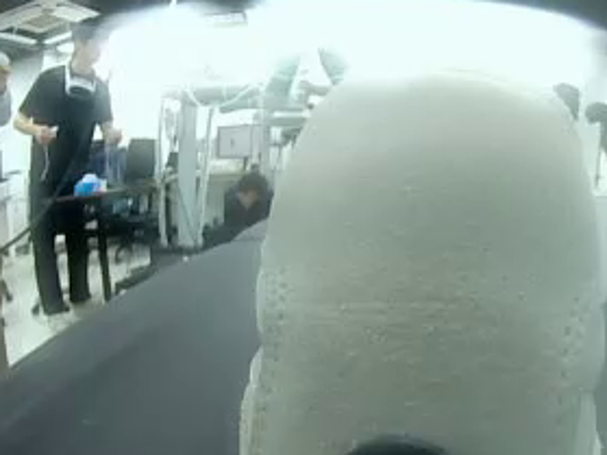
The point at column 190, row 192: more than 110 cm from the lens or not? Reply YES or NO. Answer: YES
What depth does the camera see the point at column 14, row 392 at? Answer: 20.7 cm
Distance of the point at column 516, row 334 from the lens? Answer: 6.0 cm
What's the 3D distance the point at column 188, row 275 to the point at column 516, row 334? Answer: 41.3 cm
